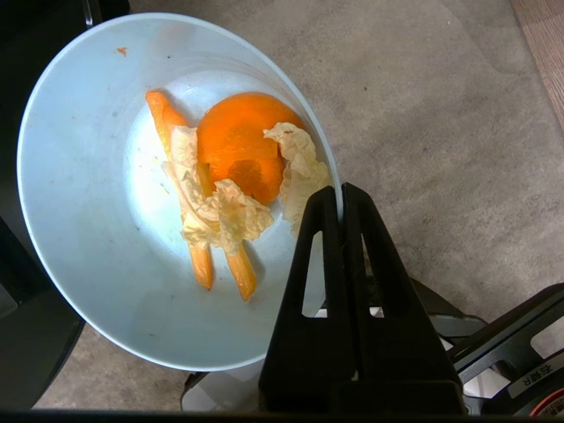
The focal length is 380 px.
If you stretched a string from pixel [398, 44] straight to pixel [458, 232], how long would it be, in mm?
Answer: around 369mm
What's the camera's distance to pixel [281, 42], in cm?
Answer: around 66.7cm
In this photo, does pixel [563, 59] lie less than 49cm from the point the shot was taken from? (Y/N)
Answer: N
